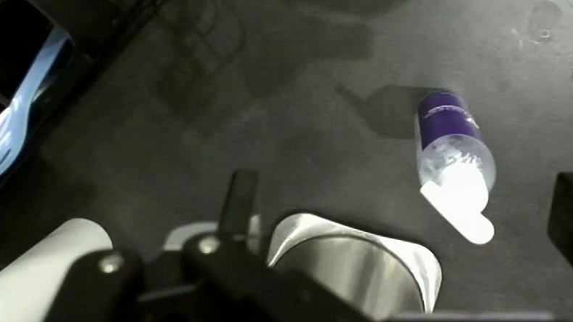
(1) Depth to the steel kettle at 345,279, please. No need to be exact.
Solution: ~0.46 m
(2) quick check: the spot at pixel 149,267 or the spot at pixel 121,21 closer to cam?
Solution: the spot at pixel 149,267
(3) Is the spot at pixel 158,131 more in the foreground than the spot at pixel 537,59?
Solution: no
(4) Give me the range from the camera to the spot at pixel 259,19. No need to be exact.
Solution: ~0.47 m
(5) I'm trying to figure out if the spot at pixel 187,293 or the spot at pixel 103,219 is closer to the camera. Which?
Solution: the spot at pixel 187,293
